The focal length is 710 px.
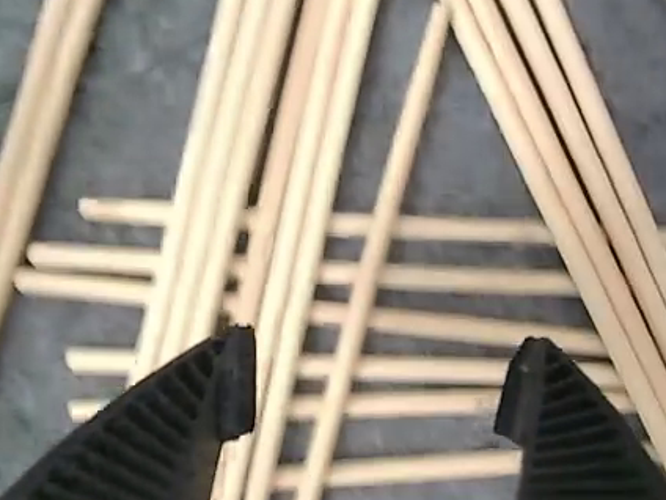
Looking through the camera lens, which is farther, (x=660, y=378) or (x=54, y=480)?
(x=660, y=378)

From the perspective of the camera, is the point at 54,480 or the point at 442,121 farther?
the point at 442,121

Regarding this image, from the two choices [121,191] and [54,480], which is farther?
[121,191]

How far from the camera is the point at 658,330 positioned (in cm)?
19.9

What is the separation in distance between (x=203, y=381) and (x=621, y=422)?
0.063 meters

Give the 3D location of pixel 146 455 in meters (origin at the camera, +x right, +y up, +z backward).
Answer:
(-0.026, -0.028, -0.098)

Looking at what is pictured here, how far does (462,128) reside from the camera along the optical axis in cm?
19.1

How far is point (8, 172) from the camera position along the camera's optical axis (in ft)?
0.592

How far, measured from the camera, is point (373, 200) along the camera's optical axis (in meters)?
0.193

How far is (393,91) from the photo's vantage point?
0.616ft

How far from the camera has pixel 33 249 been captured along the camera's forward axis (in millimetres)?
185

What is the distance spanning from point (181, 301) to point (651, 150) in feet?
0.430

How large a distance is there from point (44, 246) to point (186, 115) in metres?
0.051

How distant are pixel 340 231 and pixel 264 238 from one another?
0.067 ft

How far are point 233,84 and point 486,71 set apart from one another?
65 millimetres

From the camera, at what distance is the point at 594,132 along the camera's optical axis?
0.188 metres

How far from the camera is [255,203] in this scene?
18.7 cm

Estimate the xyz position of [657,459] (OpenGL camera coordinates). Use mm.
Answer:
(91, -59, -209)

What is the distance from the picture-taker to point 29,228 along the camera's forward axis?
0.605ft

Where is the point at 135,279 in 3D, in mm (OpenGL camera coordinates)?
(-53, -8, -191)

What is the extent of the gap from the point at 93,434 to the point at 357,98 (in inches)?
4.60
